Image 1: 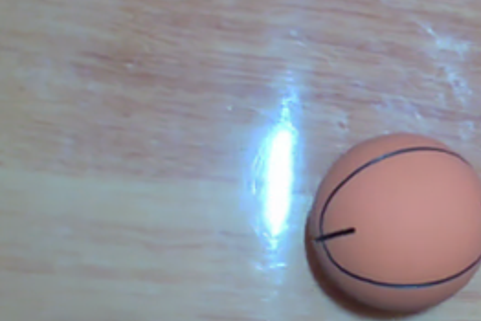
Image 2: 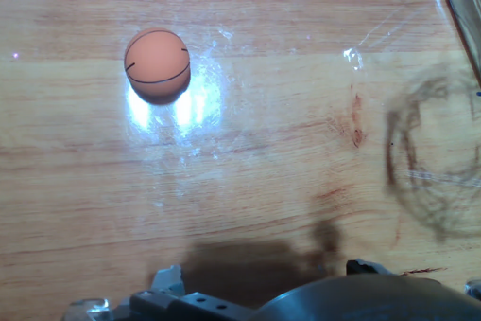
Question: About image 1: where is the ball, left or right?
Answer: Right

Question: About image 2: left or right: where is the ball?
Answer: Left

